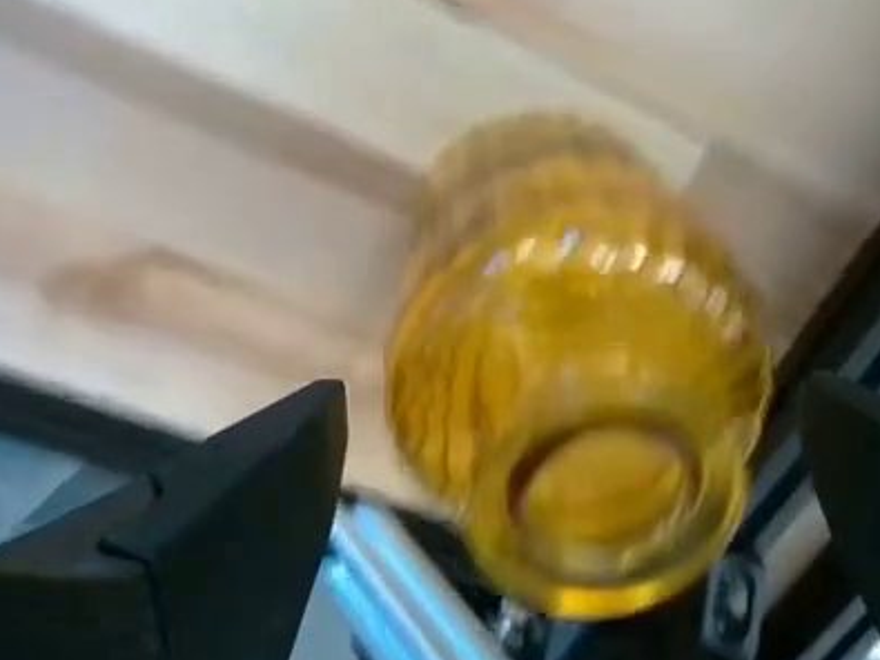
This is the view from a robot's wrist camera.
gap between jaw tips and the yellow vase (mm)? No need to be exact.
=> 21 millimeters
